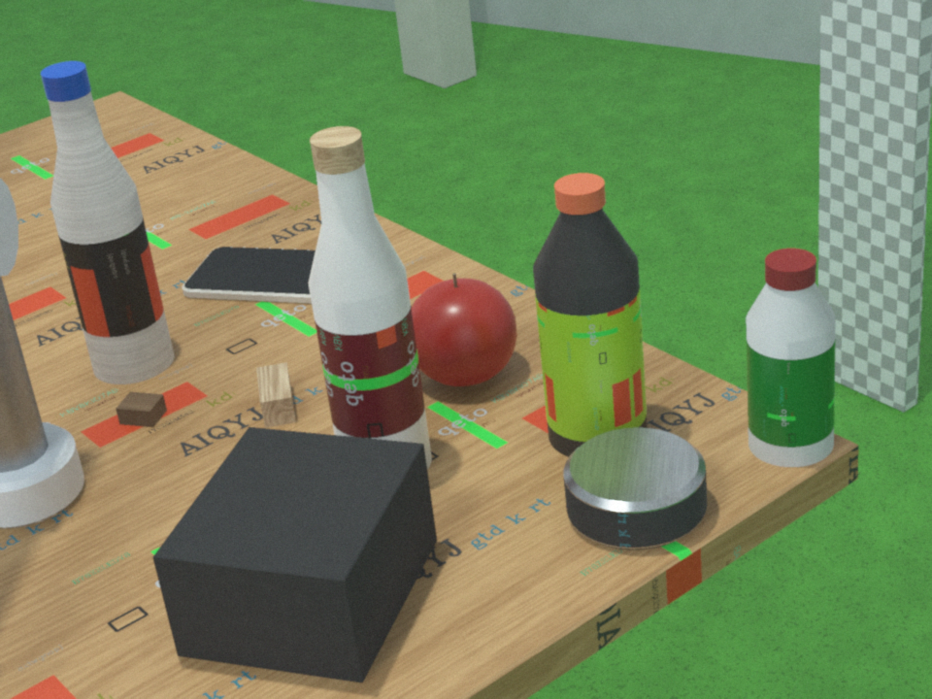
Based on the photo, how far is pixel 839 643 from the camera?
1.982 metres

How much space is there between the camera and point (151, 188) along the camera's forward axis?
148.7 centimetres

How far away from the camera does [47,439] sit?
3.521ft

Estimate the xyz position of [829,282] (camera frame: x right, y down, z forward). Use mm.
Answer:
(530, -97, 2394)

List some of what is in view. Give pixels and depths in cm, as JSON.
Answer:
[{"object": "block", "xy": [276, 395], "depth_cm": 111.9}, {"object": "bottle", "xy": [790, 364], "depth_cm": 98.4}]

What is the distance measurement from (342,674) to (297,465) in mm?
127

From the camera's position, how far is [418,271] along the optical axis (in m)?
1.297

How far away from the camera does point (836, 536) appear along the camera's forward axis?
2.158m

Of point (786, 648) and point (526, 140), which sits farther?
point (526, 140)

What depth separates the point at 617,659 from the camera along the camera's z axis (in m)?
1.998

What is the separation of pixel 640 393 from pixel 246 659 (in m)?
0.303

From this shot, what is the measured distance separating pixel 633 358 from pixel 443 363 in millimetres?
146

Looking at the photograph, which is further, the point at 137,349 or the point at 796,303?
the point at 137,349

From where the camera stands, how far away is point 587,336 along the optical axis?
39.43 inches

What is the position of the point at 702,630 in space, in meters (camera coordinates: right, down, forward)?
(0.292, 0.347, 2.027)

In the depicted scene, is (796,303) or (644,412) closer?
(796,303)

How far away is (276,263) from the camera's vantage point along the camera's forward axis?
4.315ft

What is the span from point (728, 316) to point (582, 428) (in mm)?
1676
